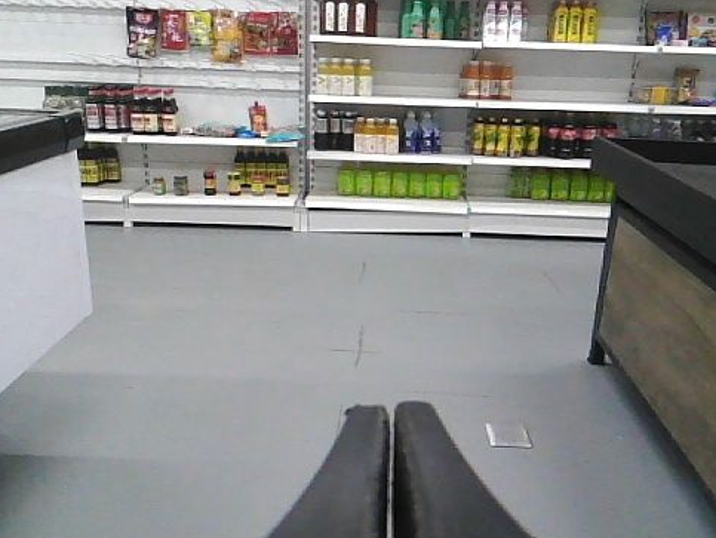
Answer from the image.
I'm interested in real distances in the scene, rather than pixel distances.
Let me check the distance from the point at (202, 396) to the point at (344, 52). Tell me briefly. Close to 2.5 metres.
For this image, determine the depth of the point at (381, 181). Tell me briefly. Roughly 4.1 metres from the viewpoint.
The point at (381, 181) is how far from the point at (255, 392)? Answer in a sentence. They're about 2.1 metres apart.
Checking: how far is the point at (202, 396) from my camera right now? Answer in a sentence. Its depth is about 2.2 metres.
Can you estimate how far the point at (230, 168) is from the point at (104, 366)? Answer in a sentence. The distance is about 2.1 metres.
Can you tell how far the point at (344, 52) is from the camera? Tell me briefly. Close to 4.1 metres.
